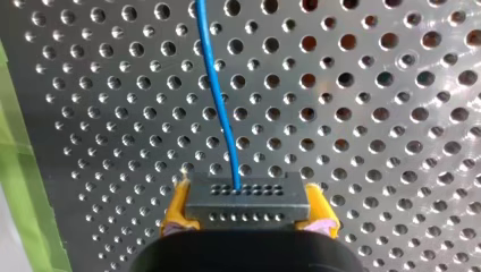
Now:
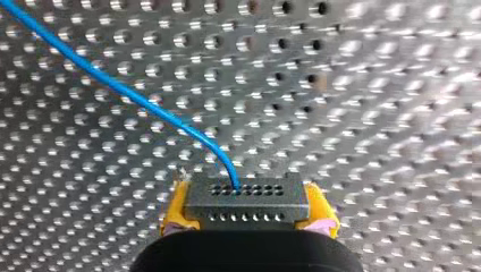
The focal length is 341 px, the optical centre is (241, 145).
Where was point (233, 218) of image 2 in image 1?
moved
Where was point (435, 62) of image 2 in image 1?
out of view
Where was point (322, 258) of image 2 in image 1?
on the gripper
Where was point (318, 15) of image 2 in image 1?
out of view
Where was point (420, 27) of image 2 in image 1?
out of view
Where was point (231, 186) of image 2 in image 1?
on the gripper
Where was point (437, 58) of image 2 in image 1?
out of view
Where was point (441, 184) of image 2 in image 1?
out of view
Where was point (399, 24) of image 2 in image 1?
out of view
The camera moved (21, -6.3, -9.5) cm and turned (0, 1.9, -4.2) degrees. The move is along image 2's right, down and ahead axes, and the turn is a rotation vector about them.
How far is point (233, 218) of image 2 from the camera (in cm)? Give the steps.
Same point in image 1: it moved, so can't triangulate
Depth: about 11.4 cm
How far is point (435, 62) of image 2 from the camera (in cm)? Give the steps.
Same point in image 1: out of view, so can't triangulate
Depth: about 19.0 cm
